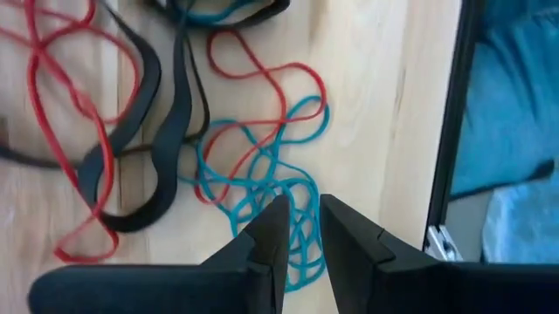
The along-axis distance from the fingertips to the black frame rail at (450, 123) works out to 0.130 m.
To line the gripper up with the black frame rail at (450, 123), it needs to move 0.127 m right.
